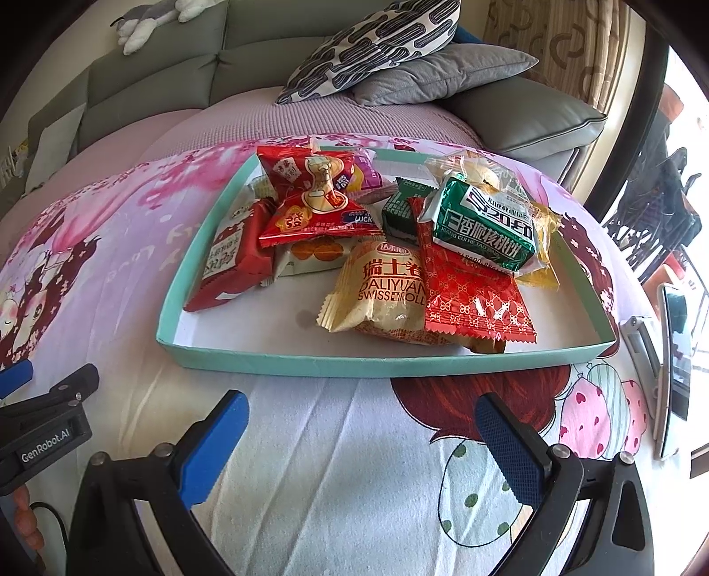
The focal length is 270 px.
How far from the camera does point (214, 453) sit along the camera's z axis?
74 mm

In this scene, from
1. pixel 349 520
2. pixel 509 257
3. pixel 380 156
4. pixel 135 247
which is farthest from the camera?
pixel 380 156

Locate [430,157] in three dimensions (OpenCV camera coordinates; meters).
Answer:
(0.077, -0.169, 0.254)

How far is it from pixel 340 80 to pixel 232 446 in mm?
577

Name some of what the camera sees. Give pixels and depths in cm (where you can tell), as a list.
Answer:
- grey sofa (155, 84)
- shallow teal box lid (283, 365): 12.4 cm
- red cartoon packet (319, 199): 14.2 cm
- green walnut-cake packet (482, 226): 11.8 cm
- red patterned packet (469, 288): 12.1 cm
- gold Swiss-roll packet (380, 288): 12.4 cm

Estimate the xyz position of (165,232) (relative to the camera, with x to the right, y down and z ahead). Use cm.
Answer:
(-18.4, -7.6, 20.1)

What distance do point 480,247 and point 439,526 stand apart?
140 millimetres

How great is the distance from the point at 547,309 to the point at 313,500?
0.202 m

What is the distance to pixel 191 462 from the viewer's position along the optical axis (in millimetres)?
60

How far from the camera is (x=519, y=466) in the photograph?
67 millimetres

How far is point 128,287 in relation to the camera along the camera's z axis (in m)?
0.164

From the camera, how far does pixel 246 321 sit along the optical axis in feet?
0.508

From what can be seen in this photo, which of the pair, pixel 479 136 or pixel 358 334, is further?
pixel 479 136

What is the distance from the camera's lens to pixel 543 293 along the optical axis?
18.4 centimetres

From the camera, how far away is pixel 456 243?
131 mm

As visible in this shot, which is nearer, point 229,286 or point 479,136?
point 229,286

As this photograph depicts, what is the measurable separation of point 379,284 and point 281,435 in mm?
88

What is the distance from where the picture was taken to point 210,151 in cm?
29.9
